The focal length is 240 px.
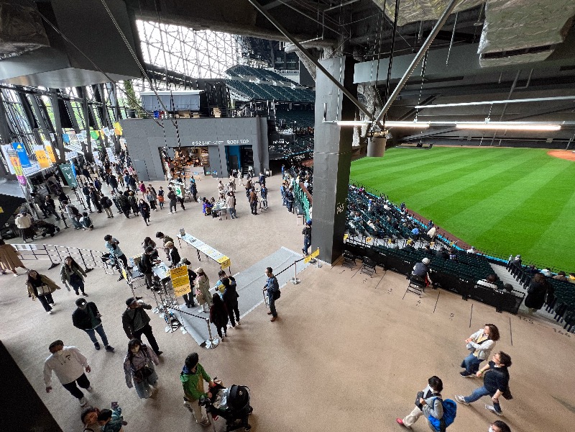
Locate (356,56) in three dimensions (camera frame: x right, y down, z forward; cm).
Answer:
(201, -467, 707)

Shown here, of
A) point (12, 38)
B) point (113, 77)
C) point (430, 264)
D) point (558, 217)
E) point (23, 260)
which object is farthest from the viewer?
point (558, 217)

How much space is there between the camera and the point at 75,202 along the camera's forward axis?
15.8m

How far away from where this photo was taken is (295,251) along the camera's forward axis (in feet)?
32.6

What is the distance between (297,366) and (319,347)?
2.34 ft

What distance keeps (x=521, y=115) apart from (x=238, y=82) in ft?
137

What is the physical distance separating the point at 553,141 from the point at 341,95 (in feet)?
69.4

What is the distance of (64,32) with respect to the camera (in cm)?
312

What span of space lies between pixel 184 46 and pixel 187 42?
1041mm

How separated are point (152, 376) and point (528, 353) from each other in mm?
7972

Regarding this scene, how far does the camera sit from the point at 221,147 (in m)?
21.2

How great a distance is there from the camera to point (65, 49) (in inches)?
126

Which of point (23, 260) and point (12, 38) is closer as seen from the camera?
point (12, 38)

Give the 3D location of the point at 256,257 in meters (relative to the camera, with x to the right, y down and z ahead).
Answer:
(-1.24, 1.63, 9.53)

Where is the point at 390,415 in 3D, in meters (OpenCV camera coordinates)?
(1.83, 3.54, 4.27)

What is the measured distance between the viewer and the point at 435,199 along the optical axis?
1948 centimetres

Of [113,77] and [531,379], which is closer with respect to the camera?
[113,77]

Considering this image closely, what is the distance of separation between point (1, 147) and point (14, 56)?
14.5 m

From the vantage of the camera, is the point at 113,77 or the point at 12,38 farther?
the point at 113,77

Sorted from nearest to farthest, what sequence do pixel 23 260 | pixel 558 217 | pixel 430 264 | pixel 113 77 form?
pixel 113 77, pixel 430 264, pixel 23 260, pixel 558 217

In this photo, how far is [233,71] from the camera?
46906 millimetres

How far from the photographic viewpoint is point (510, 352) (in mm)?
5434

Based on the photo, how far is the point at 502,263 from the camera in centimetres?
1096
